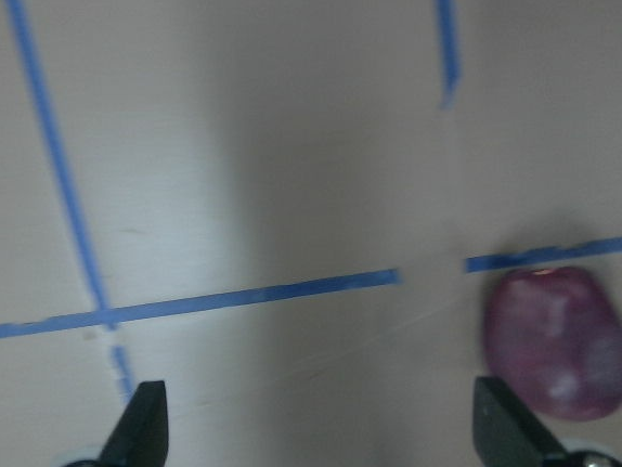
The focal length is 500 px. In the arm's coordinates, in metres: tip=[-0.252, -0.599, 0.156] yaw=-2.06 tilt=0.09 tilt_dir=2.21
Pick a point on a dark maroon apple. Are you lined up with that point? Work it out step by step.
Dark maroon apple: at (551, 331)
Where the gripper would land: (308, 249)
Offset right in the picture ≈ 0.146 m
Offset up in the picture ≈ -0.049 m
Picture right, in the arm's axes = (cos(yaw), sin(yaw)) = (cos(-2.06), sin(-2.06)) = (-0.470, -0.883)
Picture up, in the arm's axes = (-sin(yaw), cos(yaw)) = (0.883, -0.470)
Move = offset right × picture right + offset up × picture up = 0.146 × (-0.470, -0.883) + (-0.049) × (0.883, -0.470) = (-0.112, -0.106) m
New position = tip + move = (-0.252, -0.599) + (-0.112, -0.106) = (-0.364, -0.705) m
Length of the move = √((-0.112)² + (-0.106)²) = 0.154 m
Lined up (within 0.02 m)? 0.154 ≥ 0.02, so no
